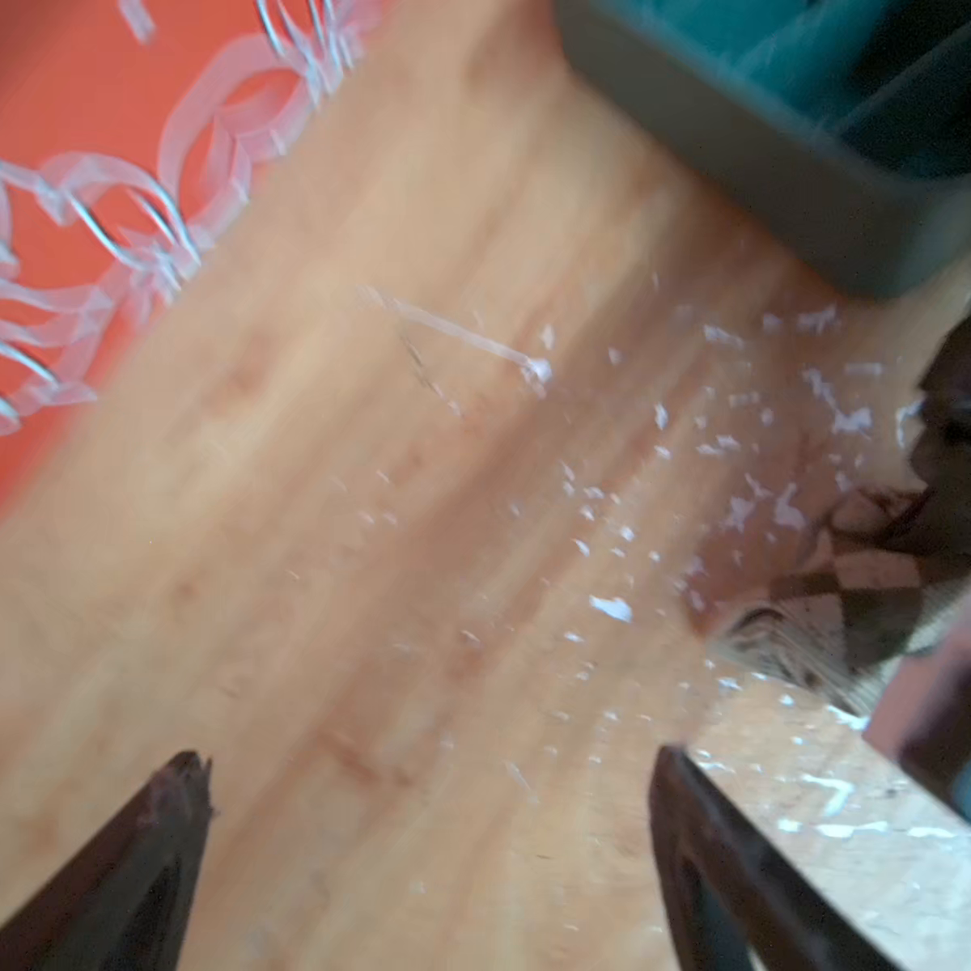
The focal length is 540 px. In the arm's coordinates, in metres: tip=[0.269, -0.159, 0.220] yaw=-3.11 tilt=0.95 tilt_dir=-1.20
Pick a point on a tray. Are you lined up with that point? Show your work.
Tray: at (809, 168)
Where the gripper would land if lowered straight down: (589, 741)
Gap right in the image ≈ 0.132 m
Gap up in the image ≈ 0.212 m
Image right, in the arm's axes = (cos(yaw), sin(yaw)) = (cos(-3.11), sin(-3.11)) = (-1.000, -0.032)
Image up, in the arm's axes = (-sin(yaw), cos(yaw)) = (0.032, -1.000)
Move = gap right × image right + gap up × image up = 0.132 × (-1.000, -0.032) + 0.212 × (0.032, -1.000) = (-0.125, -0.216) m
New position = tip + move = (0.269, -0.159) + (-0.125, -0.216) = (0.144, -0.375) m
Length of the move = √((-0.125)² + (-0.216)²) = 0.250 m
Lined up (within 0.02 m)? 0.250 ≥ 0.02, so no
